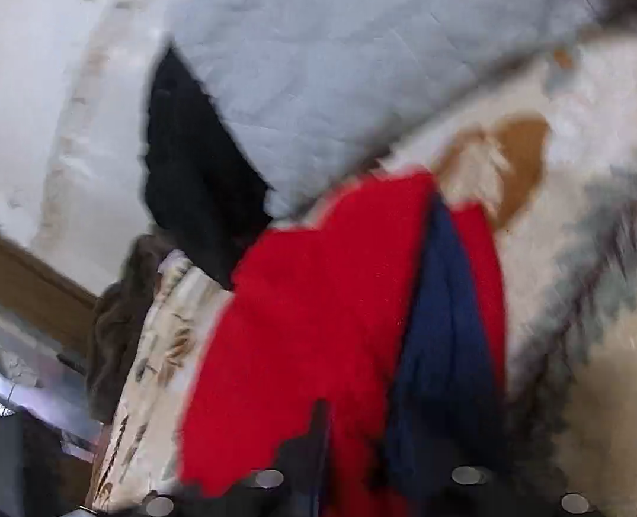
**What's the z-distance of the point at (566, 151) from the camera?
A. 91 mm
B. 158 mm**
B

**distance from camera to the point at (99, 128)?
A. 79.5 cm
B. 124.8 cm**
A

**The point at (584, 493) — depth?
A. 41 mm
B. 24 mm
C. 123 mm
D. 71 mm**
D

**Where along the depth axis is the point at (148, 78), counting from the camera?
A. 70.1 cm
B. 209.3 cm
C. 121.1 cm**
A

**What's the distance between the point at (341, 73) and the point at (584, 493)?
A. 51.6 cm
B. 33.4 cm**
B

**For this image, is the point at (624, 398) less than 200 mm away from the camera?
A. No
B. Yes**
B

